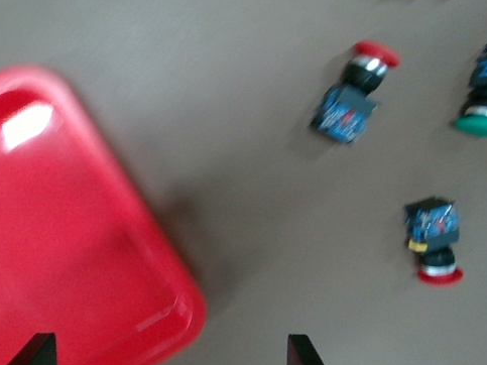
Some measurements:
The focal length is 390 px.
In the tool frame, the green cap at pixel (x=478, y=125) is offset from the fingertips by twenty-five centimetres to the right, eleven centimetres up and eighteen centimetres forward.
